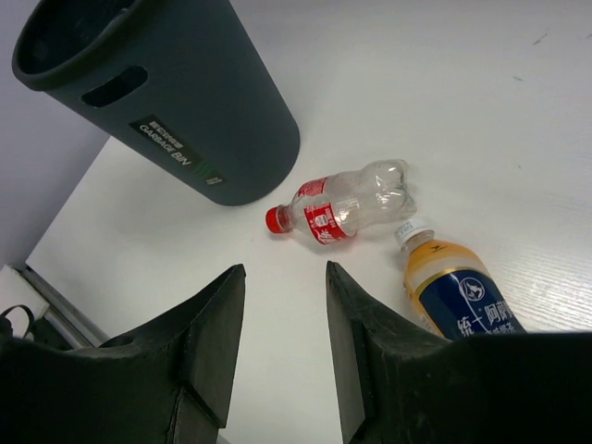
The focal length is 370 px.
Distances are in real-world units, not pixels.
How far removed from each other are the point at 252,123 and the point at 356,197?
134 mm

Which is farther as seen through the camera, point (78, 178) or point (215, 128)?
point (78, 178)

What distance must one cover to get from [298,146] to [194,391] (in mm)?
414

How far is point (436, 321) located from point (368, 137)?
0.787ft

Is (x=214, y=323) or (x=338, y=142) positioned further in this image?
(x=338, y=142)

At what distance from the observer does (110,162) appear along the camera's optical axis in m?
0.650

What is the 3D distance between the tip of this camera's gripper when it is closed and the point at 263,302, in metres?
0.257

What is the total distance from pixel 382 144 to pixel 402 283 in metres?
0.165

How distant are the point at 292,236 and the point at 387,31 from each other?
0.312 meters

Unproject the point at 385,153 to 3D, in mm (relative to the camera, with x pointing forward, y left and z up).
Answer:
(411, -98, 81)

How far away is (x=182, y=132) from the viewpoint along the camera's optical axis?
337 millimetres

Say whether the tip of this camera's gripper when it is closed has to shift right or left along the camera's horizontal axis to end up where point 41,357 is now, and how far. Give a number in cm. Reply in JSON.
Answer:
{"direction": "left", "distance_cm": 2.1}

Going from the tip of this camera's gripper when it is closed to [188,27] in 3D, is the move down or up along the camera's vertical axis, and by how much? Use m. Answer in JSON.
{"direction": "up", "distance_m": 0.172}

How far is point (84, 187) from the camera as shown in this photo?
2.137ft

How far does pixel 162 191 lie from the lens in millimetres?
551

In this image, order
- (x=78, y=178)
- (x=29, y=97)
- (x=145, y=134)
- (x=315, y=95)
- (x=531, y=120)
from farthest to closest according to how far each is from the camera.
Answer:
(x=78, y=178)
(x=29, y=97)
(x=315, y=95)
(x=531, y=120)
(x=145, y=134)

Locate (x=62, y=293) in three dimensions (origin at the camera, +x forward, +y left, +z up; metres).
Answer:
(0.550, 0.358, -0.105)

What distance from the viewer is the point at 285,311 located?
38.0cm

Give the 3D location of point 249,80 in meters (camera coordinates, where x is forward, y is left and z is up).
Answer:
(0.356, 0.047, 0.140)

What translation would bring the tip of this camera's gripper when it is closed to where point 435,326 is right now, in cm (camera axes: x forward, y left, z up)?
(11.9, -10.6, -5.6)

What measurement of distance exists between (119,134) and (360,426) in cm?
33.9

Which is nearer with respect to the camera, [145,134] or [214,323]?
[214,323]

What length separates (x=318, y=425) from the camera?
0.318 metres

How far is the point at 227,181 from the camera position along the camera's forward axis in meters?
0.413

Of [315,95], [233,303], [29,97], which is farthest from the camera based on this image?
[29,97]

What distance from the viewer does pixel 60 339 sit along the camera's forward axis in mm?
506

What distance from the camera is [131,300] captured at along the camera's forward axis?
1.580ft
